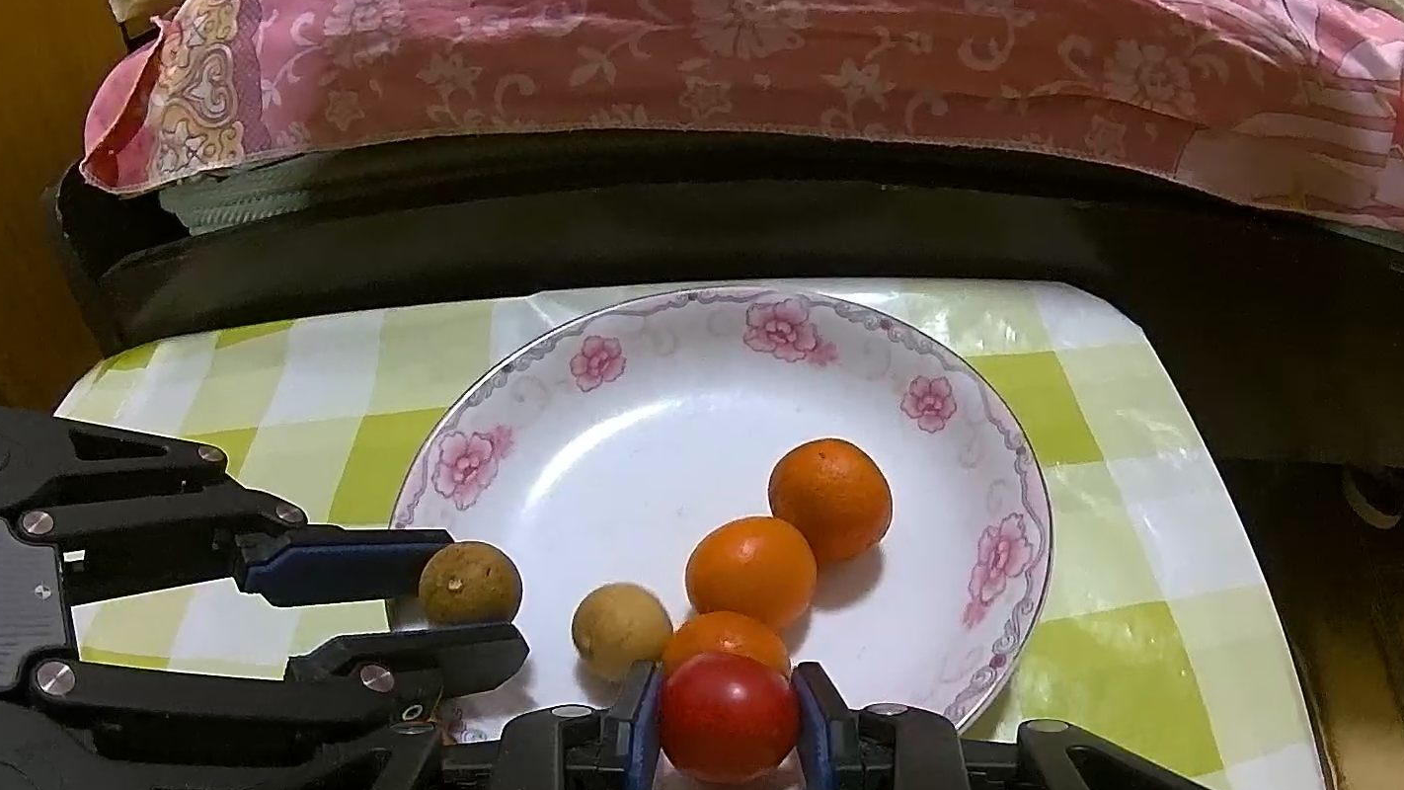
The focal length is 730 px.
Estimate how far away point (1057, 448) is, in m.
0.233
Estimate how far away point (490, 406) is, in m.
0.227
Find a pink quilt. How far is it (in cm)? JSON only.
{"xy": [886, 8], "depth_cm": 22.2}
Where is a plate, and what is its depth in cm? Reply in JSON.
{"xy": [639, 427], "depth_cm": 24.3}
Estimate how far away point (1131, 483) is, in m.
0.221
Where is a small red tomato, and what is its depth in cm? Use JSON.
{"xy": [727, 712], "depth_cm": 13.0}
